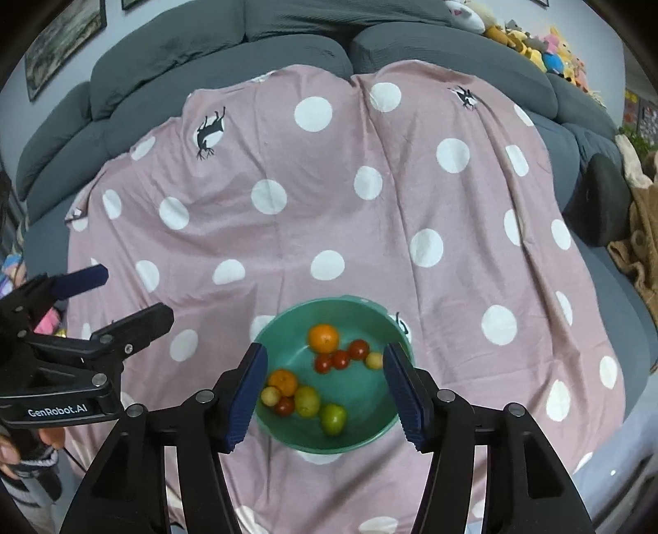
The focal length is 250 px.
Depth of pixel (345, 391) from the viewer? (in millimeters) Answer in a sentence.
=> Pixel (345, 391) sits 331 mm from the camera.
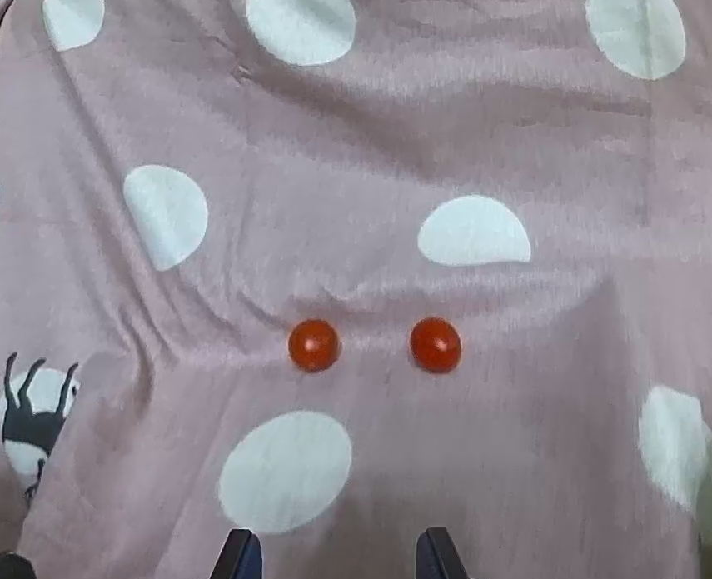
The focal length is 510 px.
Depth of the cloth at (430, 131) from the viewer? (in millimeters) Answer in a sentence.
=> The cloth at (430, 131) sits 301 mm from the camera.
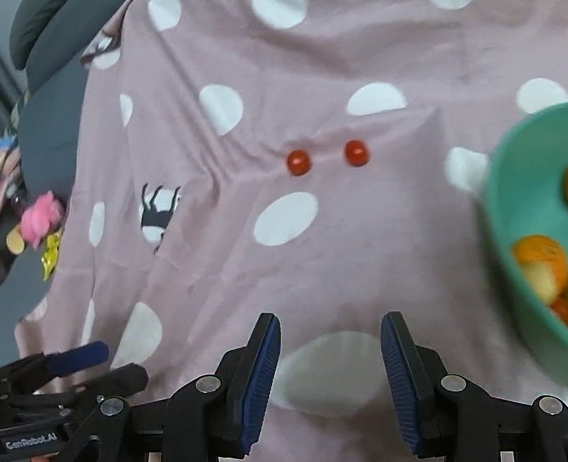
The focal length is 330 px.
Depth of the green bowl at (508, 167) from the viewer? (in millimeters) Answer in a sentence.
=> The green bowl at (508, 167) sits 161 mm from the camera.
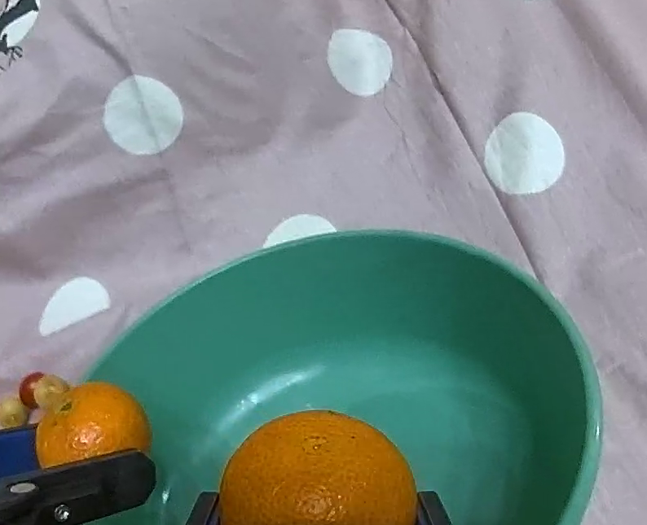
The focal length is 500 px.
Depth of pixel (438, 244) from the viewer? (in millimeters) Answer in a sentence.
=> Pixel (438, 244) sits 218 mm from the camera.
